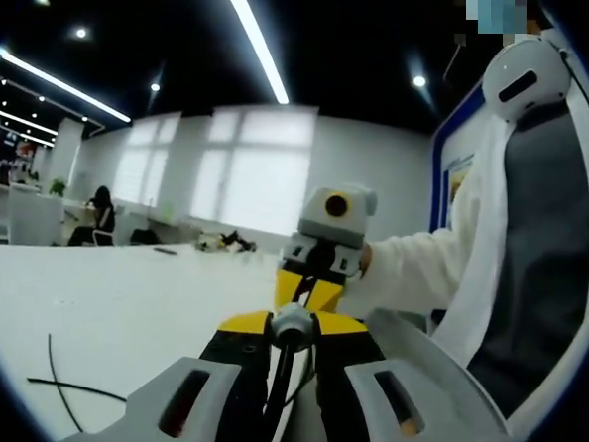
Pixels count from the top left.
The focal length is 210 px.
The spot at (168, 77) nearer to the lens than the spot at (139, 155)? Yes
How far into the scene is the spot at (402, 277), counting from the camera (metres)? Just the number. 0.30
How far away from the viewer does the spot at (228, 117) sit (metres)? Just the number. 2.78
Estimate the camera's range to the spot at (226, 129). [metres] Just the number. 2.76
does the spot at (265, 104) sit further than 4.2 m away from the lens No
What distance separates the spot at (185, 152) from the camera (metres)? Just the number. 2.82
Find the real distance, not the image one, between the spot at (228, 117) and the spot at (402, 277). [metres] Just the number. 3.20
